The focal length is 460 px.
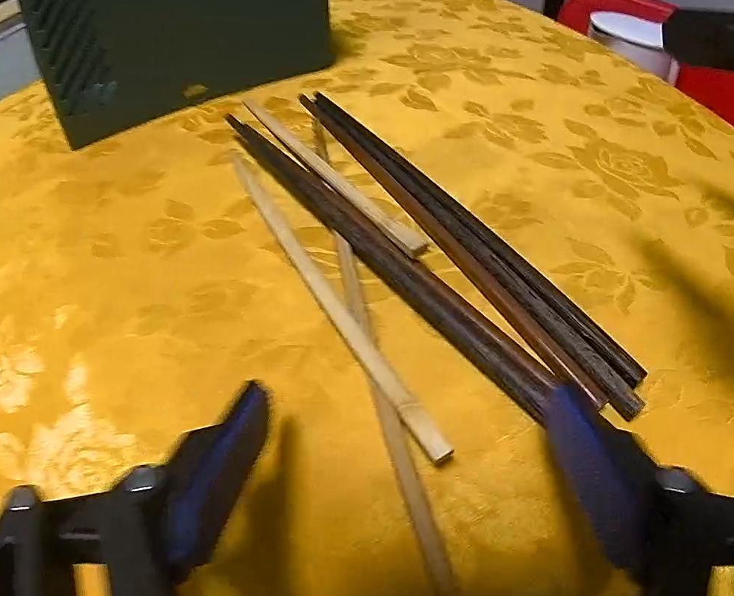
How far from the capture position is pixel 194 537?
68 millimetres

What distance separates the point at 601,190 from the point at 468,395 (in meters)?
0.14

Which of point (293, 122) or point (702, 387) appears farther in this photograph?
point (293, 122)

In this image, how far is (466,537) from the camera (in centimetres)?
11.3

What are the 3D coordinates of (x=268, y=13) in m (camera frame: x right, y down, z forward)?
(-0.070, -0.188, 0.258)

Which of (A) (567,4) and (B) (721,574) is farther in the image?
(A) (567,4)

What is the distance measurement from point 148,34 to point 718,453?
0.36 m

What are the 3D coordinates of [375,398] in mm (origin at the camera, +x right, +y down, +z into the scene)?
(2, 32, 142)

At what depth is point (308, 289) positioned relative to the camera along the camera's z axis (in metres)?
0.17

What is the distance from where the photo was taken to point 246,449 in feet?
0.32

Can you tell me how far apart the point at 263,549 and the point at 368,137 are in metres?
0.20

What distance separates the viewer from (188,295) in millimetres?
175

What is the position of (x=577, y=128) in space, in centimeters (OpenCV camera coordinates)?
(12.7, -10.3, 24.3)

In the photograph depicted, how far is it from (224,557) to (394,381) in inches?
2.95

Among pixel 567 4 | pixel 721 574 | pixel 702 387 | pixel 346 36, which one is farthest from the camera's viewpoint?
pixel 567 4

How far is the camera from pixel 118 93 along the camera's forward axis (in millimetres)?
254

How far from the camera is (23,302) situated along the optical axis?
7.05 inches

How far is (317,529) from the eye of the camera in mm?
118

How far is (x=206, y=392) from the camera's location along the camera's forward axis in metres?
0.15

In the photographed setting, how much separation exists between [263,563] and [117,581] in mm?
70

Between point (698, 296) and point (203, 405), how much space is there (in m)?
0.20

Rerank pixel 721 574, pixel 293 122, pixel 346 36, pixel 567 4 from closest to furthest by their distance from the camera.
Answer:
pixel 721 574
pixel 293 122
pixel 346 36
pixel 567 4

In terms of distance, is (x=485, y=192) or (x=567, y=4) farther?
(x=567, y=4)
